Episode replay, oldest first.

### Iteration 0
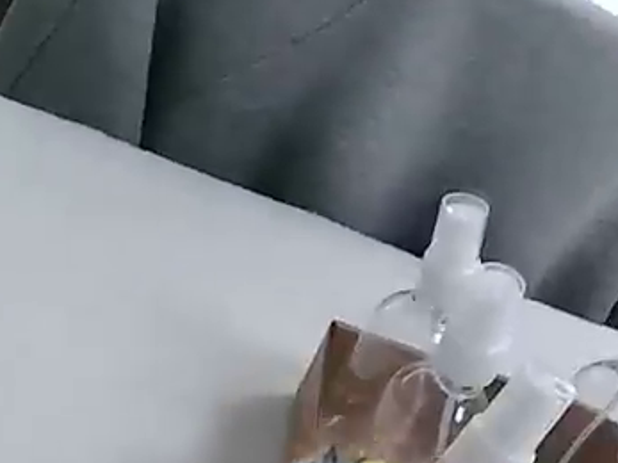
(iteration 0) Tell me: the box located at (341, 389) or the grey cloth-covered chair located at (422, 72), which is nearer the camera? The box.
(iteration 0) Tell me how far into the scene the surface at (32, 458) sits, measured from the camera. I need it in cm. 32.3 centimeters.

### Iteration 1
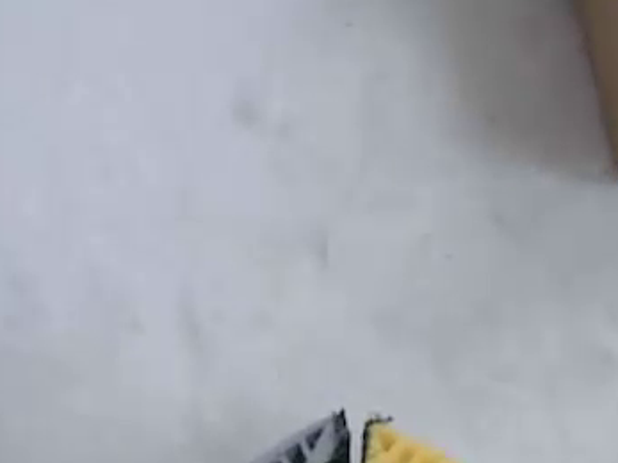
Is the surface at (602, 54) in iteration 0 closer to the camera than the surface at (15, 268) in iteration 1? Nope.
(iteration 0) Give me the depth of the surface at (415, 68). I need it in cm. 50.0 centimeters.
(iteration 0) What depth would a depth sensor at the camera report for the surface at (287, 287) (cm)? 47.3 centimeters.
